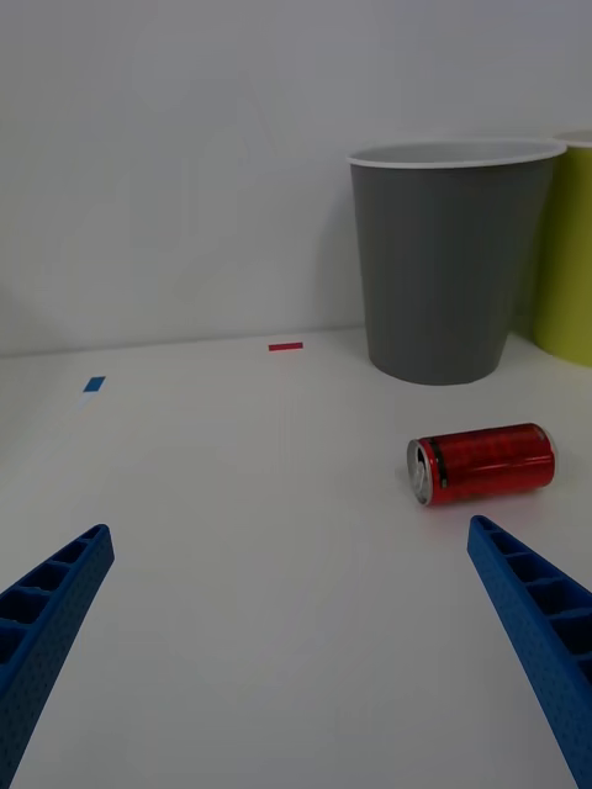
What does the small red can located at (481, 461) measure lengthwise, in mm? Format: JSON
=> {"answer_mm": 109}
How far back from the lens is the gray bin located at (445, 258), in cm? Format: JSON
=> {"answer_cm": 44.9}
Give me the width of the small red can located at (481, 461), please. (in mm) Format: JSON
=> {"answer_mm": 52}
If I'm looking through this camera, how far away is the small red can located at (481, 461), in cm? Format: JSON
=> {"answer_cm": 35.9}
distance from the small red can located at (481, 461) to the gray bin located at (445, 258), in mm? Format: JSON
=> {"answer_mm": 199}
